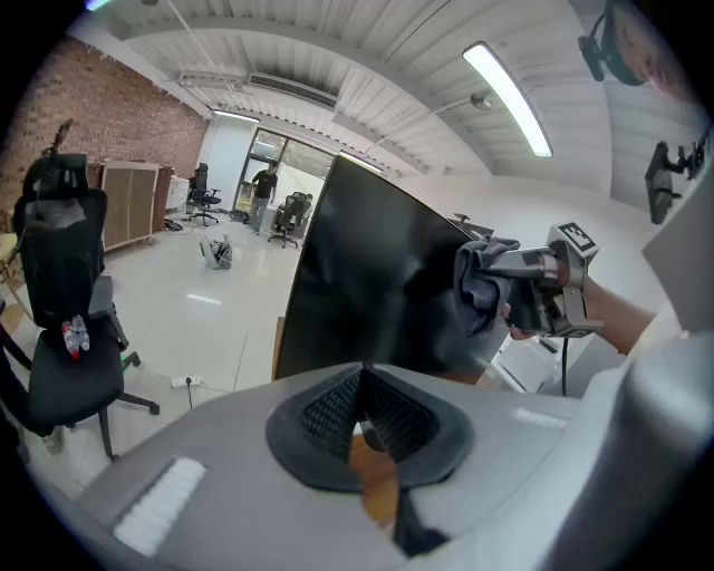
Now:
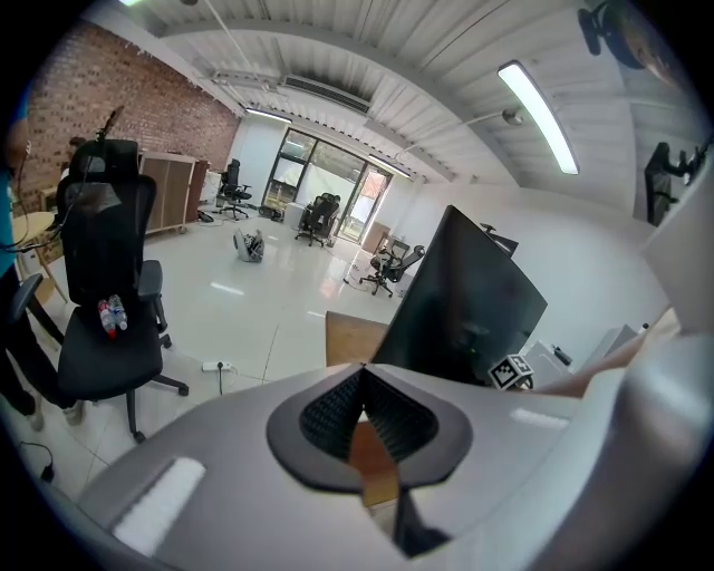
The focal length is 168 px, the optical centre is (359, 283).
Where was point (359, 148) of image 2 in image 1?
[330, 145]
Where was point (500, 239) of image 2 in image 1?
[475, 227]
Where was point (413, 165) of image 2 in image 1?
[385, 159]
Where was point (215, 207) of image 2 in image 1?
[185, 215]
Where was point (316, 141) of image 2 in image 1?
[286, 139]
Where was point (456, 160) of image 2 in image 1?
[428, 151]
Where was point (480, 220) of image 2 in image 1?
[454, 210]
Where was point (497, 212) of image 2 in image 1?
[471, 201]
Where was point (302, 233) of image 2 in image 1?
[276, 235]
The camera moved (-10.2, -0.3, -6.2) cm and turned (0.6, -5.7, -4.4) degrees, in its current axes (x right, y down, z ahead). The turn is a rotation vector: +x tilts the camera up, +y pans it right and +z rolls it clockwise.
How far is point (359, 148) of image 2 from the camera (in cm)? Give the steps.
Same point in image 1: (330, 145)
Lens distortion: too large to triangulate
Depth by eye ≈ 379.4 cm
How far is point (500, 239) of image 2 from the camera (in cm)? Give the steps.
Same point in image 1: (475, 227)
Lens distortion: too large to triangulate
Depth by eye ≈ 171.2 cm
